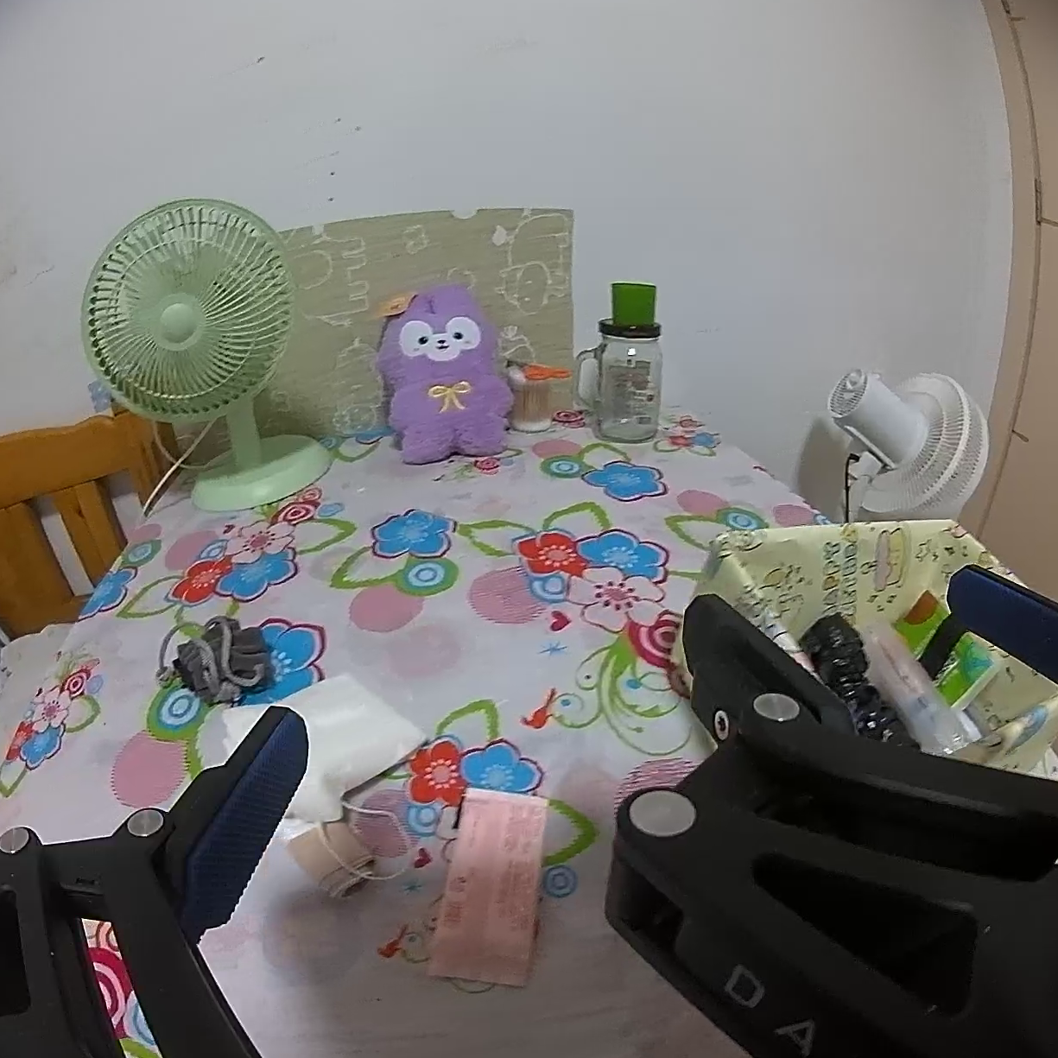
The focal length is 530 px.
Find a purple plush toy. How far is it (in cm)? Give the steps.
Position in the image: (452, 403)
Edges: (389, 385), (494, 364)
Size in the image = sqrt((494 - 389)**2 + (385 - 364)**2) = 107 px
Actual size ~ 12.1 cm
Depth = focal length * actual size / size in the image = 530 * 12.1 / 107 = 59.9 cm
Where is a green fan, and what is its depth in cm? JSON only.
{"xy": [189, 294], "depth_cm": 34.8}
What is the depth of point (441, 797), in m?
0.244
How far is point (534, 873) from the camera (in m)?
0.200
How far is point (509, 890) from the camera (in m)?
0.193
